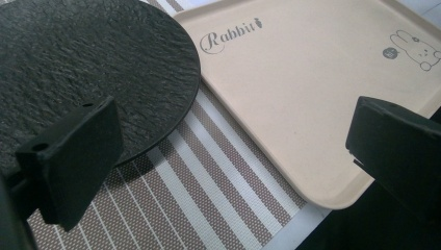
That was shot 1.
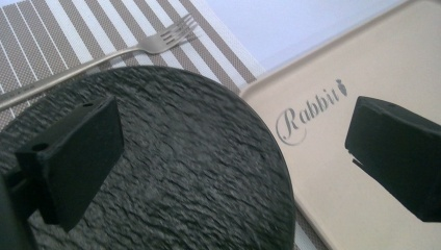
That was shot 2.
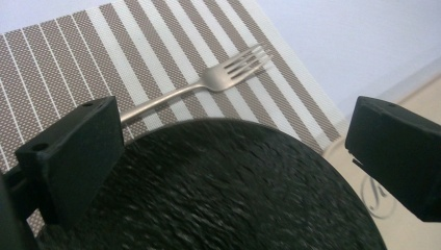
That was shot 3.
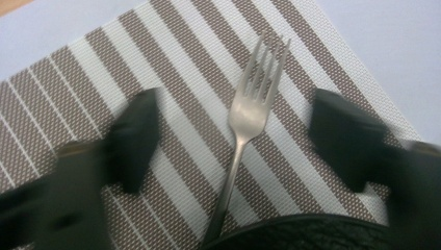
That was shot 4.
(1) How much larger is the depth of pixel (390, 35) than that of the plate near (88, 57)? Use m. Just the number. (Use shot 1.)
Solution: 0.121
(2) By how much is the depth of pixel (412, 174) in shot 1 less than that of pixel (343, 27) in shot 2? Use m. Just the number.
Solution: 0.211
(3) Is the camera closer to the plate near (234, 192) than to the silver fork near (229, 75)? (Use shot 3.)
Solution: yes
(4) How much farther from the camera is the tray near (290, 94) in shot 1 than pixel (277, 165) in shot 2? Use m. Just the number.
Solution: 0.075
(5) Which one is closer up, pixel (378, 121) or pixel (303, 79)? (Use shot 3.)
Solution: pixel (378, 121)
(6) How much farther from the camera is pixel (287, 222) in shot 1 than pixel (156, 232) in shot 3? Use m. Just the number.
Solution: 0.045
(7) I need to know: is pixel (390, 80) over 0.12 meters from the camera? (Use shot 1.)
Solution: yes
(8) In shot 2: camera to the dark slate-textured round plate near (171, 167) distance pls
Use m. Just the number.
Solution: 0.172
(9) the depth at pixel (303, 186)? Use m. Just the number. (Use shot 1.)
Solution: 0.196
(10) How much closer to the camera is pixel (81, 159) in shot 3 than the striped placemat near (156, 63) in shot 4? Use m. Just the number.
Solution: 0.069
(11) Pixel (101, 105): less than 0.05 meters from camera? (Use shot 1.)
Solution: no
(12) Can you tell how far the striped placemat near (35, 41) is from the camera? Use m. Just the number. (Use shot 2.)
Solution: 0.208
